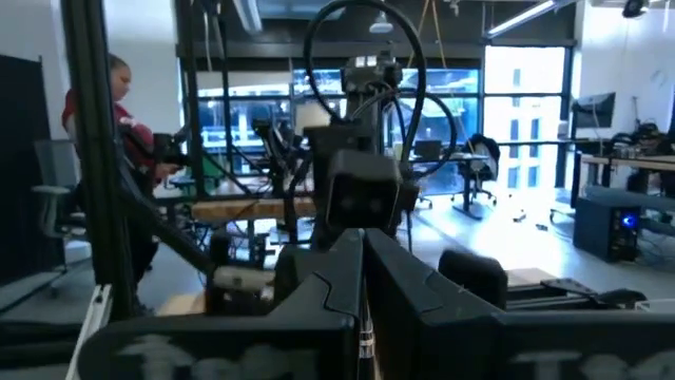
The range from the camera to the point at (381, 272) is 8.2cm.
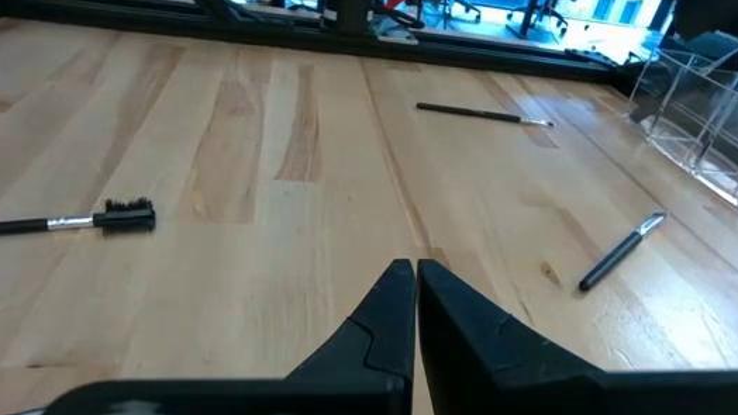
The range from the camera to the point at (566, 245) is 29.1cm.
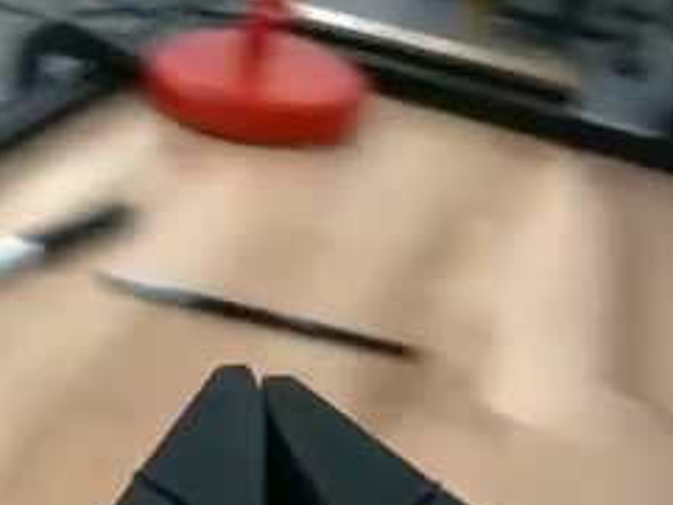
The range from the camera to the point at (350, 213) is 50.3cm.
